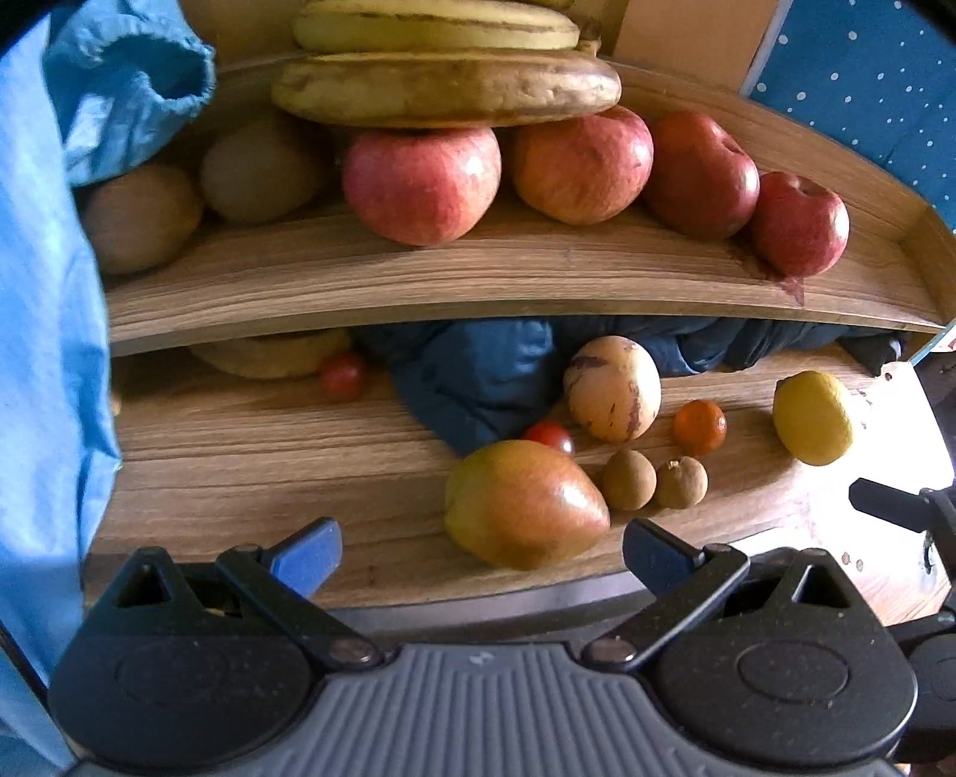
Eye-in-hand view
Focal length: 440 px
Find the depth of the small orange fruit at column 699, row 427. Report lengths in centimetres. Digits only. 21.4
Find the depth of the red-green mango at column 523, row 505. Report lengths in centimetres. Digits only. 15.9
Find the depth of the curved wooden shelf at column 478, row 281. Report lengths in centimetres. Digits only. 17.6
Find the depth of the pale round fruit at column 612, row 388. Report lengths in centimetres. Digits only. 19.5
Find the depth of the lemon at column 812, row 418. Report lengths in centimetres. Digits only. 20.4
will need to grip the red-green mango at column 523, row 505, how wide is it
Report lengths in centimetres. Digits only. 6.1
